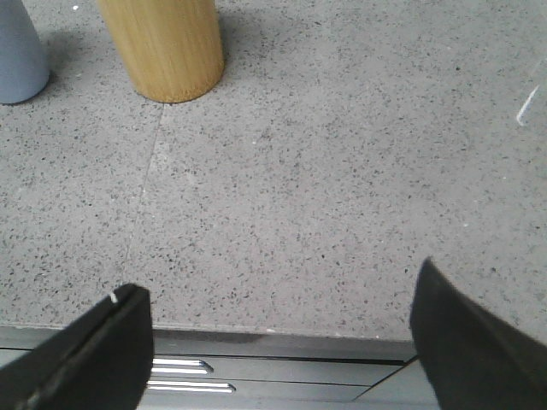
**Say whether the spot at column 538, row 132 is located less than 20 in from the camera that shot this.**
Yes.

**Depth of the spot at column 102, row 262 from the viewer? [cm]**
It's about 27.4 cm away.

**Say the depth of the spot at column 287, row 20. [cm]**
That's 38.6 cm.

